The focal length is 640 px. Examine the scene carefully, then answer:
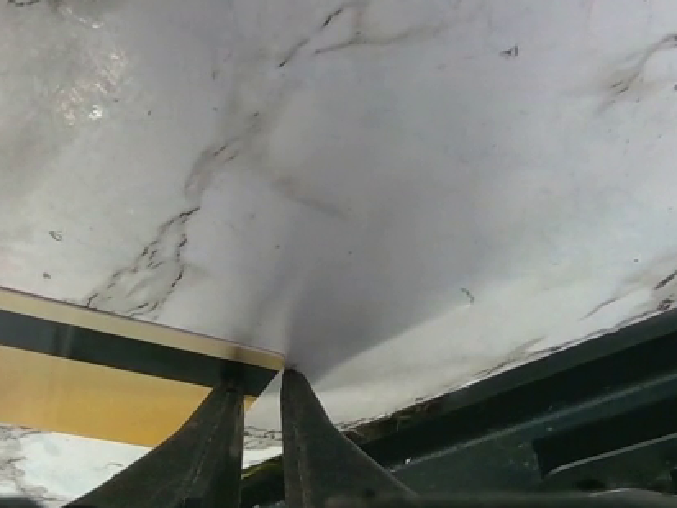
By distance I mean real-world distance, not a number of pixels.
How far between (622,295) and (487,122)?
0.184 ft

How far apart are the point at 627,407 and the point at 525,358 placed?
4.3 cm

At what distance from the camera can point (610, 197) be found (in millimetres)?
112

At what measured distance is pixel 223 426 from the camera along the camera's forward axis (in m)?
0.107

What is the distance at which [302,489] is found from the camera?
81 millimetres

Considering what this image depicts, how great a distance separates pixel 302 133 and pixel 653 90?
0.051m

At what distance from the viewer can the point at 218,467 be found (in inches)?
3.65

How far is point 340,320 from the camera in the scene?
132 mm

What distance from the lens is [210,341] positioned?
0.134 metres

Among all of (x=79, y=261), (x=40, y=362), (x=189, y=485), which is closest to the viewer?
(x=189, y=485)

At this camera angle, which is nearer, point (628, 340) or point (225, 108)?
point (225, 108)

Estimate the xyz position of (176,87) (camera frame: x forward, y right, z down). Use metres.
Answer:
(0.090, -0.023, -0.023)

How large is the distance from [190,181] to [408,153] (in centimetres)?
3.4

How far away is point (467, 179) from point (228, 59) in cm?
4.3

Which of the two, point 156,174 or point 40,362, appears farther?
point 40,362

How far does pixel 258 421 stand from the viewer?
0.161m

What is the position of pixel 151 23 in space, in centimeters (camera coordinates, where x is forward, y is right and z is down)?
(8.3, -2.4, -2.9)

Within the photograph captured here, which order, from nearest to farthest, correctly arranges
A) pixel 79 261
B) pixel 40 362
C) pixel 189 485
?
pixel 189 485 → pixel 79 261 → pixel 40 362

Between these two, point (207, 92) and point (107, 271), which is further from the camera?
point (107, 271)

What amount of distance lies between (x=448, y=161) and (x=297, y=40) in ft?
0.103

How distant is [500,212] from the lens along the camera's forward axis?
0.112 m

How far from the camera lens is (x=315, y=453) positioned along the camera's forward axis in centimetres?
9.4

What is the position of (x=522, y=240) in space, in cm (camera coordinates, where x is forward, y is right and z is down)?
(11.8, 3.3, -0.2)
